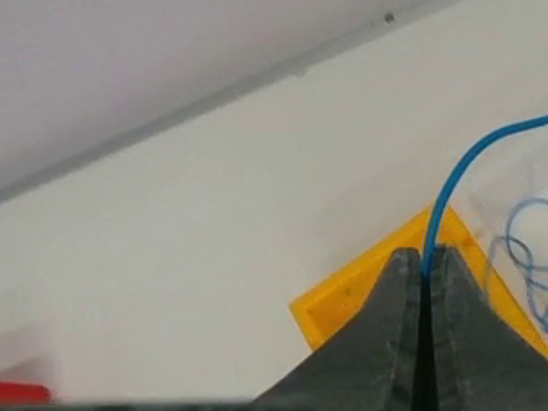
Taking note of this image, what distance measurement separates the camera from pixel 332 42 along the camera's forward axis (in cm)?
64.7

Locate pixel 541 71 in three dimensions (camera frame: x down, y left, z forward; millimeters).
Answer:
(-101, -200, 556)

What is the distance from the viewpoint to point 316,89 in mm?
639

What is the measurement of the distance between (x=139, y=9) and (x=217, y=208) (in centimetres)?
16.5

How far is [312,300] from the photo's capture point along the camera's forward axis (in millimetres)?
498

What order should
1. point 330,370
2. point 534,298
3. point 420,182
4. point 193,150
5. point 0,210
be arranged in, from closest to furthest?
point 330,370 → point 534,298 → point 420,182 → point 193,150 → point 0,210

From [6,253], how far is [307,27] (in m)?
0.32

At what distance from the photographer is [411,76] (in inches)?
23.76

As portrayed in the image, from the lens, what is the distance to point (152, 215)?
2.202 ft

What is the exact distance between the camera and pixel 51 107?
65.9 centimetres

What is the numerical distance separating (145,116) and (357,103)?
191 millimetres

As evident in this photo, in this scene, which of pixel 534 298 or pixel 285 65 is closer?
pixel 534 298

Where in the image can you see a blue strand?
(516,128)

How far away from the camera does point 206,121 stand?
2.218ft

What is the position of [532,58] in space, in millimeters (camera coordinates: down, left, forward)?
(-111, -195, 562)

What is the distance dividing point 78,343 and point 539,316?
0.37m

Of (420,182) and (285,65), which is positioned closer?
(420,182)

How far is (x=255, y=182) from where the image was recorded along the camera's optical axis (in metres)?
0.64
